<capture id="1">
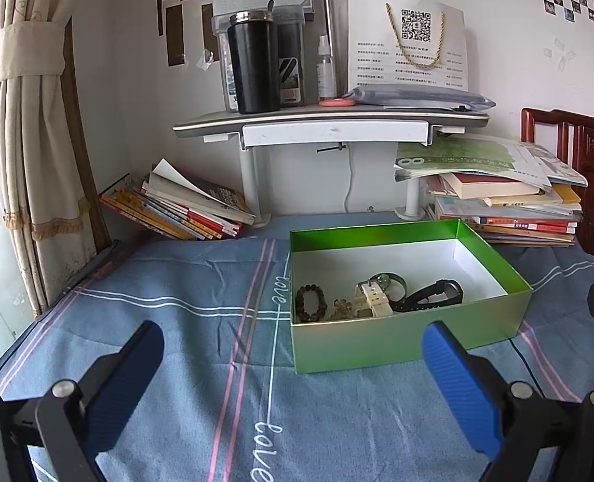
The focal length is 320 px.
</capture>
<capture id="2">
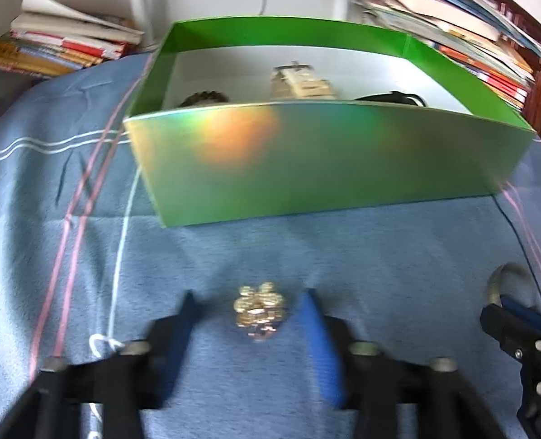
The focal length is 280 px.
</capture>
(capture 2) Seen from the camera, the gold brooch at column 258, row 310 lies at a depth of 11.4 cm.
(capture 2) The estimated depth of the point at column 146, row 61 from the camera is 29.9 cm.
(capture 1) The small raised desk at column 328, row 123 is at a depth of 38.1 cm.
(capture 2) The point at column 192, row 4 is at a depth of 39.2 cm.
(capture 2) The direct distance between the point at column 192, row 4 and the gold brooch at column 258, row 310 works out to 54.0 cm.
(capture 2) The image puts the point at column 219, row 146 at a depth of 11.1 cm.
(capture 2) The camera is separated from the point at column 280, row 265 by 14.1 cm.
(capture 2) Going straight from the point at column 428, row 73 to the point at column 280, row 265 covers 27.9 cm.
